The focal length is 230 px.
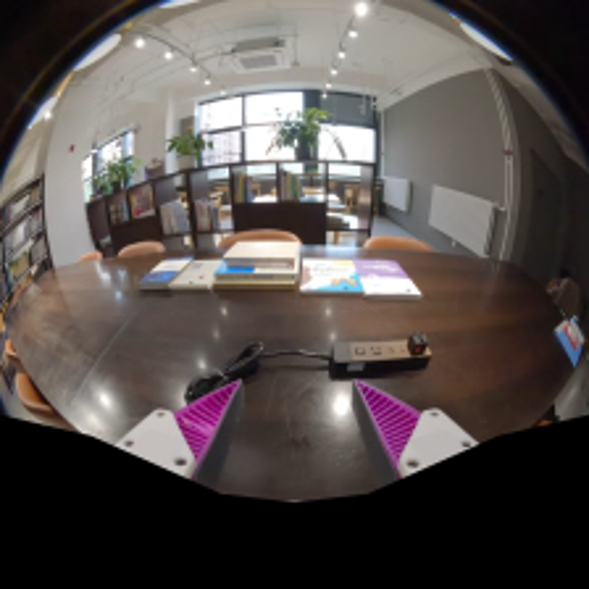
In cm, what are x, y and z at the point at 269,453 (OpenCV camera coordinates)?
(-3.9, 24.3, 28.6)

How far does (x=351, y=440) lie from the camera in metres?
0.303

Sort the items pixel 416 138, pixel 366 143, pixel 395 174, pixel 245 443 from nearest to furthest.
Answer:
pixel 245 443 < pixel 416 138 < pixel 395 174 < pixel 366 143

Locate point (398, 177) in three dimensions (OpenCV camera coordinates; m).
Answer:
(2.300, -2.585, 4.270)

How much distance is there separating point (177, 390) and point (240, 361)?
145 mm

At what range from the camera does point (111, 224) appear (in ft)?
5.981

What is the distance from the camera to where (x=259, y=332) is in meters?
0.538

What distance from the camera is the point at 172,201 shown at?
199.2 centimetres

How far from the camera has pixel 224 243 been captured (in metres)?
1.145

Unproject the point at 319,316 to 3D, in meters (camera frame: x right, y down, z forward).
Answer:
(0.063, 0.059, 0.590)

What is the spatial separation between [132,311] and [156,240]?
1679 millimetres

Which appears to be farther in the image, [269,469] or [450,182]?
[450,182]

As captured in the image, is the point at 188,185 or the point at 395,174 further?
the point at 395,174

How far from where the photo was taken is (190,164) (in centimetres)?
180.8

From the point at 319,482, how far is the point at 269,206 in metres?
1.784

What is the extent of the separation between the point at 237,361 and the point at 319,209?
1.527 metres

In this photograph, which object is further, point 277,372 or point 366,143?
point 366,143

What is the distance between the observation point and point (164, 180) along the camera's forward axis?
1.817 metres

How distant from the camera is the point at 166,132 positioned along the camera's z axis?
4294 millimetres

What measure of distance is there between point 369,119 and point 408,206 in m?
2.948

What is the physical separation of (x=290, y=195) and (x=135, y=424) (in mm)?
1788

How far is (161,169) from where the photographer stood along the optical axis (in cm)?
483.5

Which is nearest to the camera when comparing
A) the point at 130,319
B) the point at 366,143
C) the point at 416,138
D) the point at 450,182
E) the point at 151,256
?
the point at 130,319
